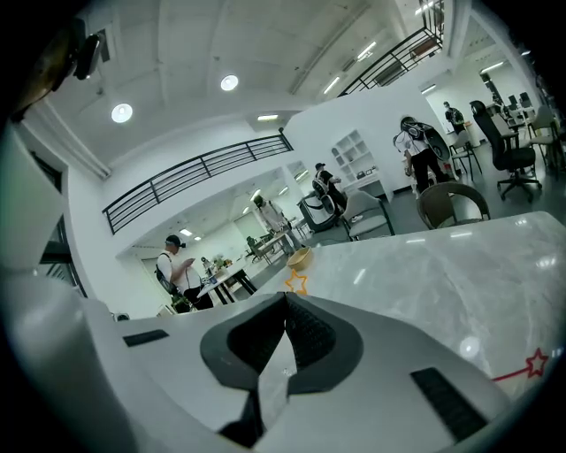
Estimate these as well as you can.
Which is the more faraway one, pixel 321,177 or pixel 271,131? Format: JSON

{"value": "pixel 271,131"}

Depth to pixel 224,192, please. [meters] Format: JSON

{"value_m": 3.5}

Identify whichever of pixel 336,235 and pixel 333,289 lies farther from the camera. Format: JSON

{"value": "pixel 336,235"}

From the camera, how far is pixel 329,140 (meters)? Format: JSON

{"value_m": 3.2}

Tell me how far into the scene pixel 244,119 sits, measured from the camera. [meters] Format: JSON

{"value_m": 4.1}

